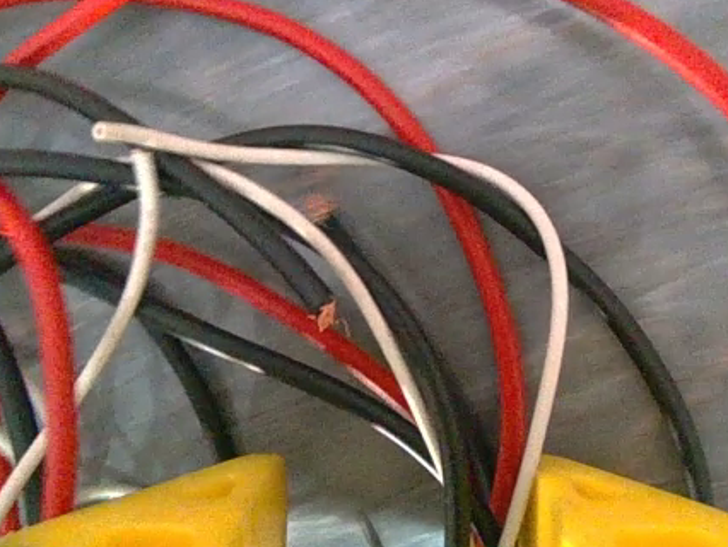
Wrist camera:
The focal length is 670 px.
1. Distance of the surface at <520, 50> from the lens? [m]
0.084
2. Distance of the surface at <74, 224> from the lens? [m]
0.097
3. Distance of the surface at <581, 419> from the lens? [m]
0.091
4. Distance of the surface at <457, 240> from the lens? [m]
0.091
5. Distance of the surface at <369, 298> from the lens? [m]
0.088
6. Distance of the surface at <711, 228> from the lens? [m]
0.083
